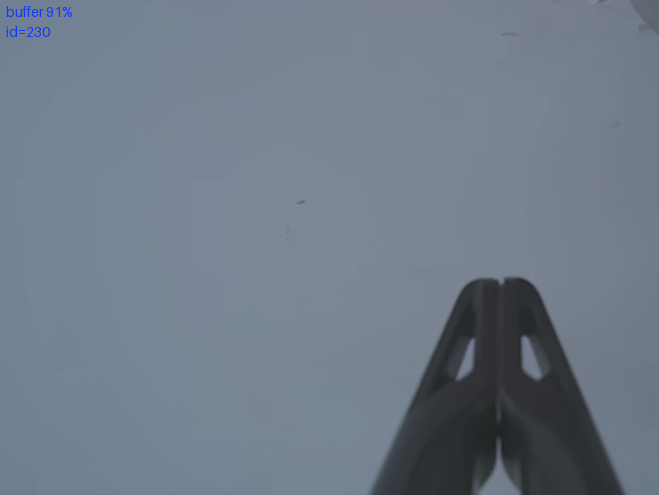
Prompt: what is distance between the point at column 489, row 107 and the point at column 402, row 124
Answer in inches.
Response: 3.4 in.

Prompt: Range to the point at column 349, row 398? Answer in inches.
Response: 29.8 in.

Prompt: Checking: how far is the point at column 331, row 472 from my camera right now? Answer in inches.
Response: 31.6 in.

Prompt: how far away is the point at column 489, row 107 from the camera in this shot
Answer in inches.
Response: 23.7 in.

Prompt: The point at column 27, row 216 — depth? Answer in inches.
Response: 28.2 in.

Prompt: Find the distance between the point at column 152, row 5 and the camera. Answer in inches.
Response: 24.5 in.

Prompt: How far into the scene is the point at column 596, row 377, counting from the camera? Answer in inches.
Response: 27.3 in.

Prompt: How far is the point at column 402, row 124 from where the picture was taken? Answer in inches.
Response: 24.6 in.

